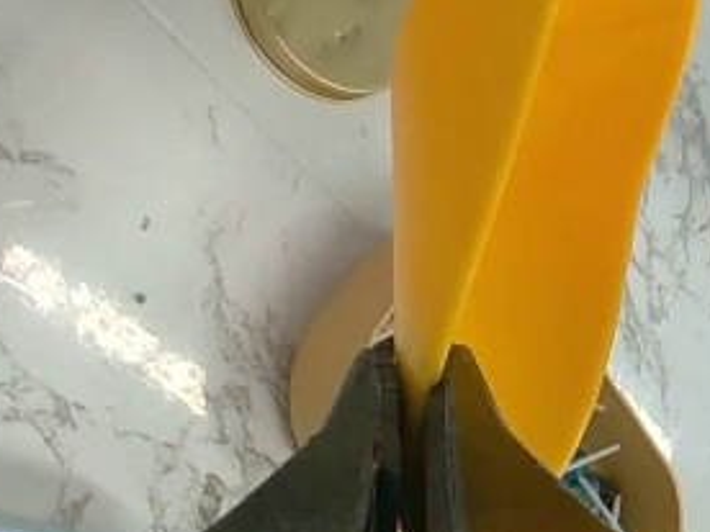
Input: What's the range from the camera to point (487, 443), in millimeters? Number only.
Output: 104
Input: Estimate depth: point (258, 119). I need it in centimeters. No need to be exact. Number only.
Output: 34
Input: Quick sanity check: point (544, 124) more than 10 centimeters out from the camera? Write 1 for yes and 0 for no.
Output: 1
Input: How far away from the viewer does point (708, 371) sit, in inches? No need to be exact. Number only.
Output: 20
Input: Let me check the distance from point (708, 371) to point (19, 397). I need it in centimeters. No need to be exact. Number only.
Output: 35
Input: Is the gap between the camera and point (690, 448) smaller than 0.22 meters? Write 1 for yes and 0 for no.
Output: 0
